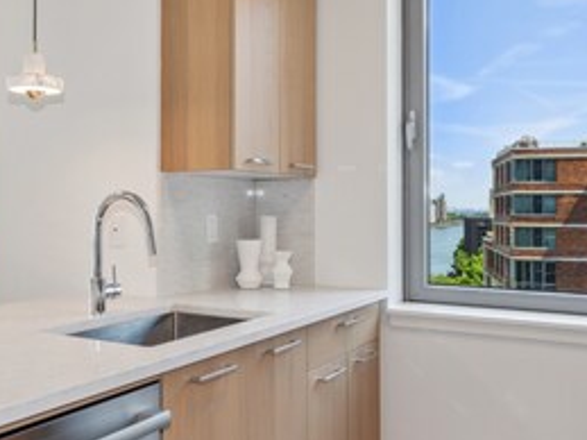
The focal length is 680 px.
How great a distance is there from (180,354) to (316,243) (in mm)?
1611

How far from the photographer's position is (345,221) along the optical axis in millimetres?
3067

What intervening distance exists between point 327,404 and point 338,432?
156 mm

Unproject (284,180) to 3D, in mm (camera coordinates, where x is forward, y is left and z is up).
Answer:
(3194, 58, 185)

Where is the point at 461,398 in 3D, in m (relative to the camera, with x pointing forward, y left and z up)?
(2.84, -0.64, -0.70)

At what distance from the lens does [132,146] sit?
2.58 metres

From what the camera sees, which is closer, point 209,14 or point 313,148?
point 209,14

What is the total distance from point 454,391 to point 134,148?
1.59 meters

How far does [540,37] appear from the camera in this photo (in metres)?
2.94

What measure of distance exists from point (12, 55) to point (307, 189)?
145cm

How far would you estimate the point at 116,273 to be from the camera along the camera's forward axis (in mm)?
2616

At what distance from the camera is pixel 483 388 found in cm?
281

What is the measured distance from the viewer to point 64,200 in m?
2.75

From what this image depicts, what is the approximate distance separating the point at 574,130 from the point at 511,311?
2.48 feet

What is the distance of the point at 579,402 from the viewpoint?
8.75 ft

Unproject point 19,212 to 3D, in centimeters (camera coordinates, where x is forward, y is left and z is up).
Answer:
(287, 121, 4)

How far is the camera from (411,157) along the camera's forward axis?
10.3ft

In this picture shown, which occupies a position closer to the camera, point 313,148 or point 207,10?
point 207,10

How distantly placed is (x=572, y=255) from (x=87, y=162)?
1.96 metres

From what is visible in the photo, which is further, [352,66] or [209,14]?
[352,66]

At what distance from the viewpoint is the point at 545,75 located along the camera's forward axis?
2.93 m
